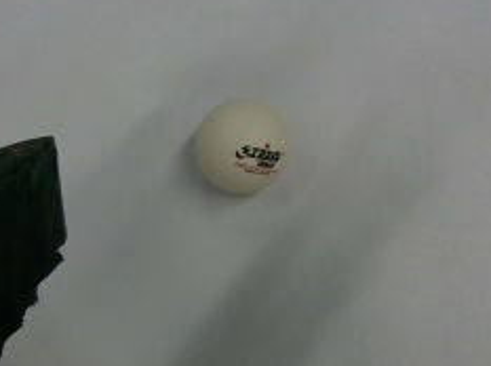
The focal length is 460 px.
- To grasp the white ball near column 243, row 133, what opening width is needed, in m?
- Somewhere near 0.037 meters.
